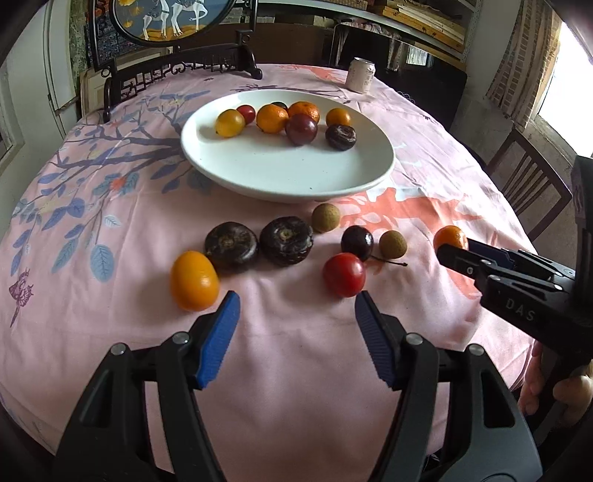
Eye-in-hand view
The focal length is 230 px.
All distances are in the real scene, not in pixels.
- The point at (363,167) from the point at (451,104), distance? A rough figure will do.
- 156cm
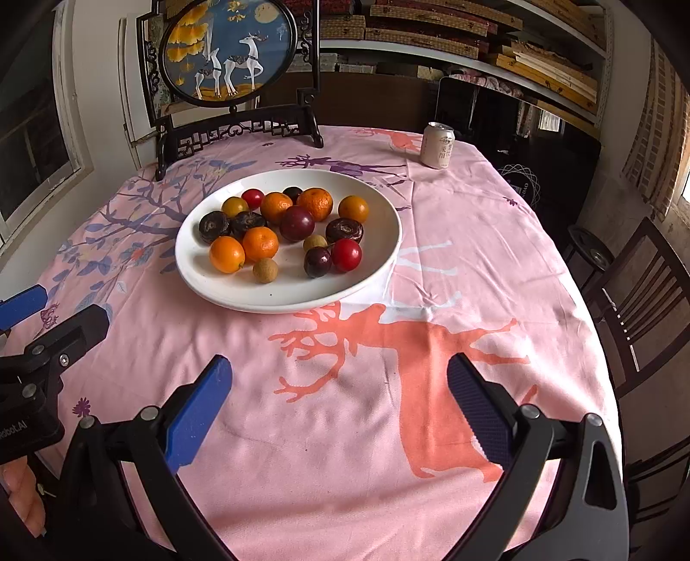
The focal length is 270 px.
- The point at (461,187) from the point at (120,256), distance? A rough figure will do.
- 56cm
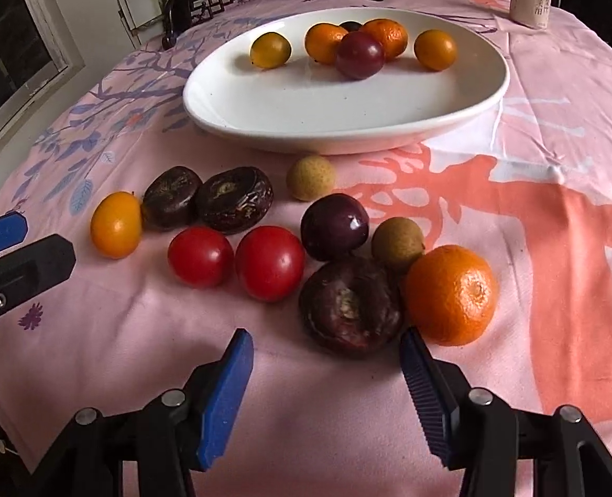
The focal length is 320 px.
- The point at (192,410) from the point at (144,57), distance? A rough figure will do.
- 61cm
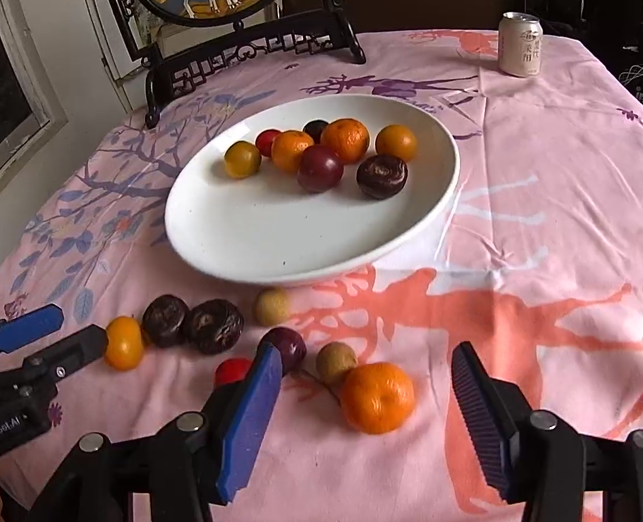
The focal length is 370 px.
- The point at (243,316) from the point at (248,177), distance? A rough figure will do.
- 16cm
